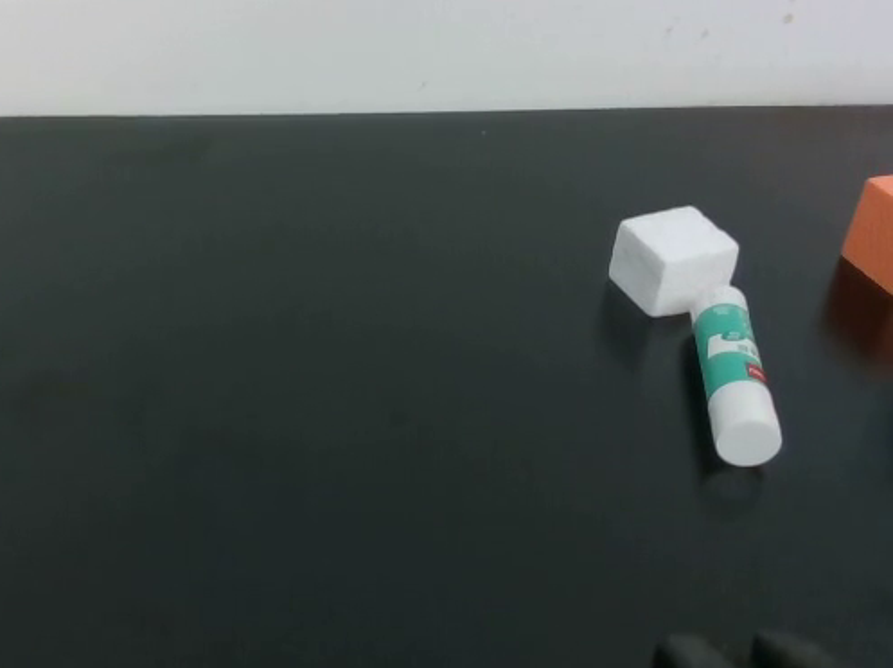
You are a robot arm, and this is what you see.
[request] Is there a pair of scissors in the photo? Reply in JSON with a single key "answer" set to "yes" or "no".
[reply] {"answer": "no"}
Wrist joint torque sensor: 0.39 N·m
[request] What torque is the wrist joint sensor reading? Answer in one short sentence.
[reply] The wrist joint torque sensor reads 0.39 N·m.
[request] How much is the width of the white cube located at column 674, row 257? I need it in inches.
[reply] 1.7in
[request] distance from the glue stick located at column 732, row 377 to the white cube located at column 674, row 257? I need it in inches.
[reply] 2.7in
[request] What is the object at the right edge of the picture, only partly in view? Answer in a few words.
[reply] An orange block
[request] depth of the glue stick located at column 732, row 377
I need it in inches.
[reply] 15.1in
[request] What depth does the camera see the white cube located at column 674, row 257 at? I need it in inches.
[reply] 16.9in
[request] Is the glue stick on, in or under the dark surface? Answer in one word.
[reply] On
